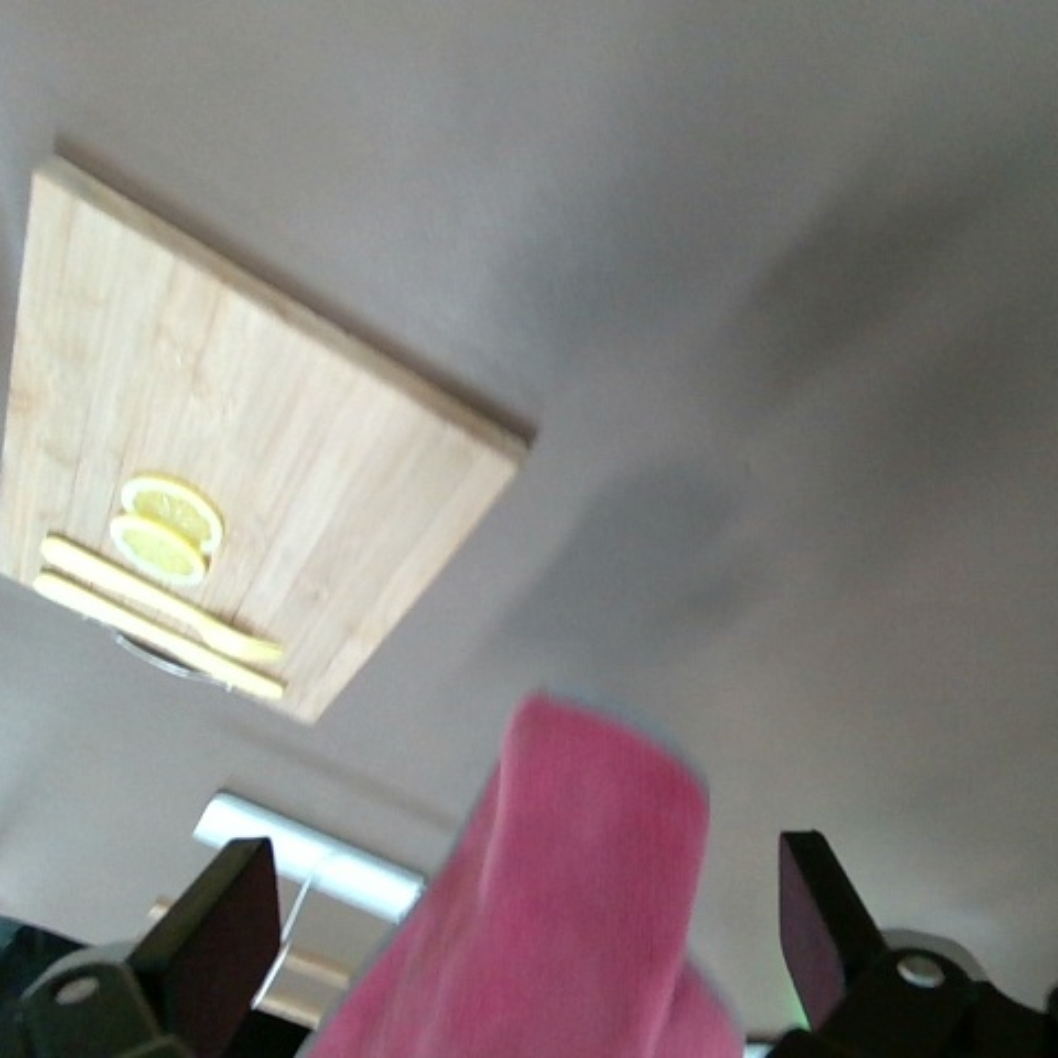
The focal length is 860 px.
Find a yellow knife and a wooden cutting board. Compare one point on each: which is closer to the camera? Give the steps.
Yellow knife: pixel (49, 585), depth ≈ 55.8 cm
Wooden cutting board: pixel (164, 362), depth ≈ 40.5 cm
Compare the depths: 40.5 < 55.8
Closer to the camera: wooden cutting board
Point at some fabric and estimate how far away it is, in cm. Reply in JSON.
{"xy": [541, 948], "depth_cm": 22.6}
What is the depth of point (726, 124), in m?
0.297
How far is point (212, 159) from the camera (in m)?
0.346
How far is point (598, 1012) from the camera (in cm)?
21.9
